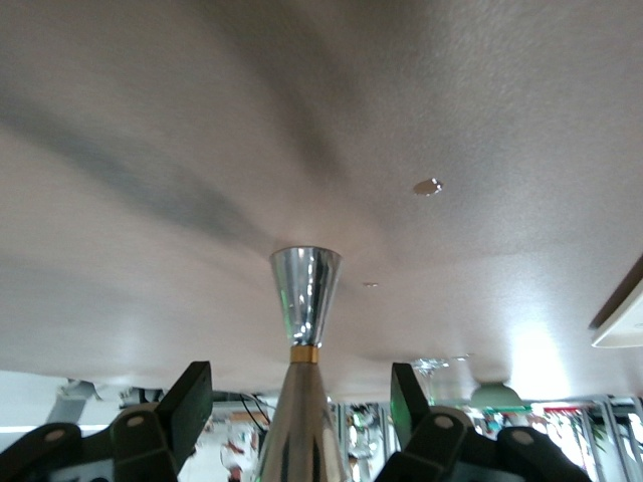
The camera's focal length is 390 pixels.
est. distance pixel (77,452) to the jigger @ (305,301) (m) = 0.120
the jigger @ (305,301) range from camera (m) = 0.206
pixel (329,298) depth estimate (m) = 0.214
